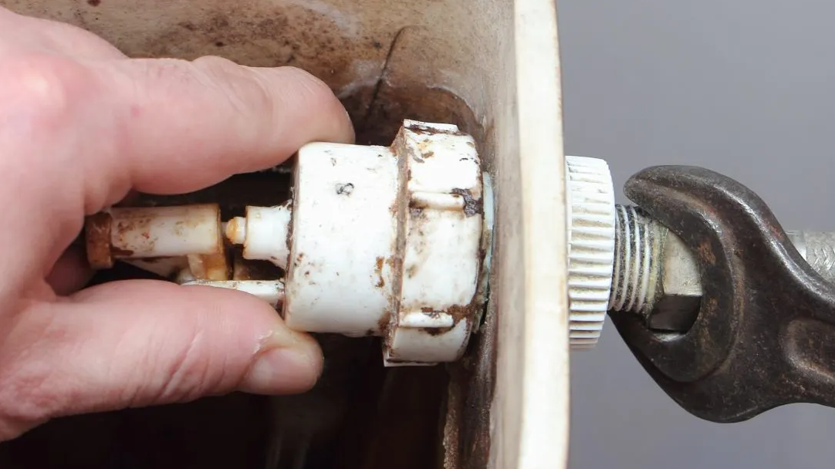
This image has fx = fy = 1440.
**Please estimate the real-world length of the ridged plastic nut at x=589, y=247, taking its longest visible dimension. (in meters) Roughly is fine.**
~0.04 m

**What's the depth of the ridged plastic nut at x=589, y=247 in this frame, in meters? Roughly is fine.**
~0.28 m

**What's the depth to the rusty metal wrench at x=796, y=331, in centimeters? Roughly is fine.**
~28 cm

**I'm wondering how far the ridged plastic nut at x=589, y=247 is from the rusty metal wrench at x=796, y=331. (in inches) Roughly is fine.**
~2 in

